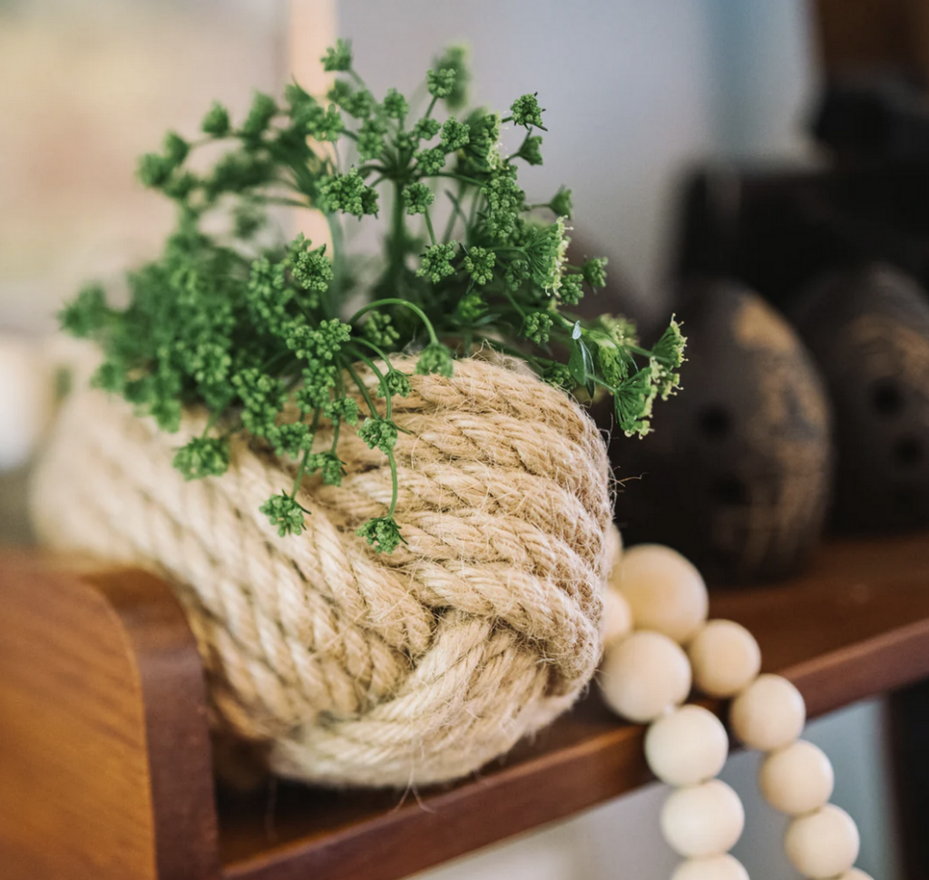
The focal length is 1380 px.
- distance camera to the natural fiber rope at <354, 606>: 30.1 cm
- farther object (the dark decorative egg at <733, 446> | the cream wooden bead at <663, 591>): the dark decorative egg
- camera-to-spot at pixel <397, 586> distance: 29.8 cm
- the green plant at <302, 291> distance from viewpoint: 31.3 cm
